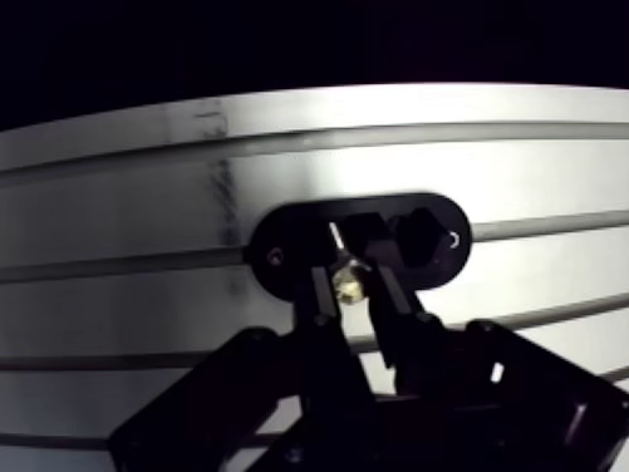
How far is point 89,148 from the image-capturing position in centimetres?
20.7

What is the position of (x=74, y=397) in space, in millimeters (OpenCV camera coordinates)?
(-126, 87, 223)

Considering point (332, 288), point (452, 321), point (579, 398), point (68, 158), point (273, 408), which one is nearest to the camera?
point (579, 398)

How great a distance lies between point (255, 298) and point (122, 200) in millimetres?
78

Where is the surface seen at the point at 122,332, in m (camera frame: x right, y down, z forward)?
(-0.094, 0.047, 0.220)

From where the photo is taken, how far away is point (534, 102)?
22.4 cm

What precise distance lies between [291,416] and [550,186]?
179 millimetres

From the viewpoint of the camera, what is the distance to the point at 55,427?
22.4cm

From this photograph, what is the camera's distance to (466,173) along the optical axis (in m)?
0.226

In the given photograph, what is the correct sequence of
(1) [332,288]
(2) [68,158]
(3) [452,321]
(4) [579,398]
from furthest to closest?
(3) [452,321] > (2) [68,158] > (1) [332,288] > (4) [579,398]

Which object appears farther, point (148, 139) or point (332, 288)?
point (148, 139)

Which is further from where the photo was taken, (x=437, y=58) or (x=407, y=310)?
(x=437, y=58)

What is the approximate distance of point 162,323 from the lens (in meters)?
0.222

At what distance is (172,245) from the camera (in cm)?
21.7

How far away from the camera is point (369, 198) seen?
0.721 feet

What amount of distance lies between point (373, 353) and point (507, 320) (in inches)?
3.03

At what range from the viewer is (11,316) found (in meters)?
0.214

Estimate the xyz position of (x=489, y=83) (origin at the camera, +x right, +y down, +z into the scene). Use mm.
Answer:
(88, -76, 222)

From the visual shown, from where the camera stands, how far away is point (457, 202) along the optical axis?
0.227 metres

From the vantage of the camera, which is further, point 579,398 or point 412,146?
point 412,146

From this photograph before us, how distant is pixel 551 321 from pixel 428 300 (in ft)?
0.269

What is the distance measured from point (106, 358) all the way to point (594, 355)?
27.9 centimetres

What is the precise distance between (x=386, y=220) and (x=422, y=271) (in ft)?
0.096
